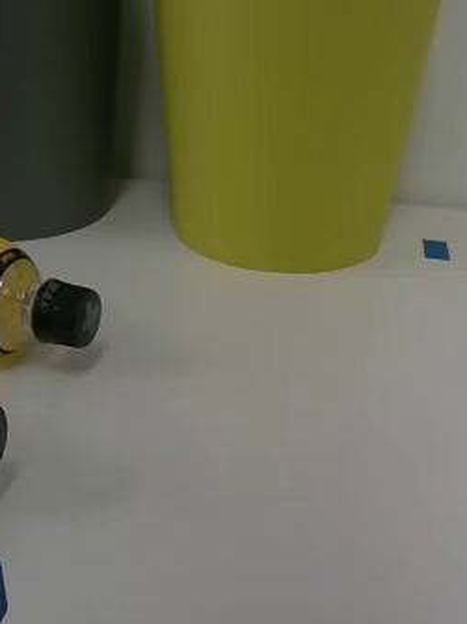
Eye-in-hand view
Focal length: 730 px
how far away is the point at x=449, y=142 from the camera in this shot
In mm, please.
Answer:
Approx. 621 millimetres
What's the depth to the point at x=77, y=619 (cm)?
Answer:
Approx. 24.2 centimetres
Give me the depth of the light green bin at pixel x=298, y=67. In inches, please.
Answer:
Approx. 17.0 inches
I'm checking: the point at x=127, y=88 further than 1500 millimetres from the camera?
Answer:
No
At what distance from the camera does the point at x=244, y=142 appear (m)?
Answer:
Approx. 0.462 metres
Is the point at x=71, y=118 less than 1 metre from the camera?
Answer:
Yes
